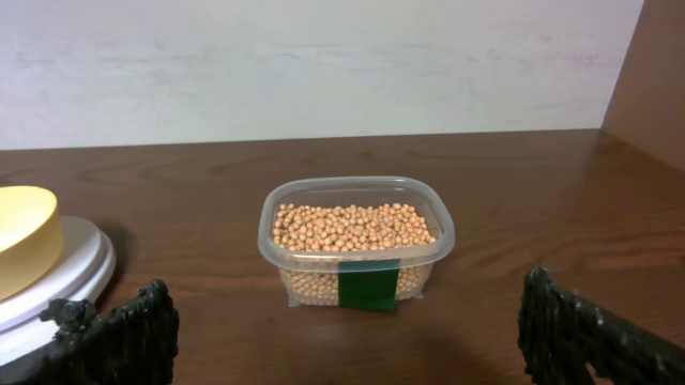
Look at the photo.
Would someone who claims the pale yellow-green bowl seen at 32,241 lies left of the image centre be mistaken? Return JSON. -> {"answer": "no"}
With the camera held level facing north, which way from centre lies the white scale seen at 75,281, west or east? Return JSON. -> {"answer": "west"}
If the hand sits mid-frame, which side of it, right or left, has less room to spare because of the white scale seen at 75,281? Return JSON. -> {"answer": "left"}
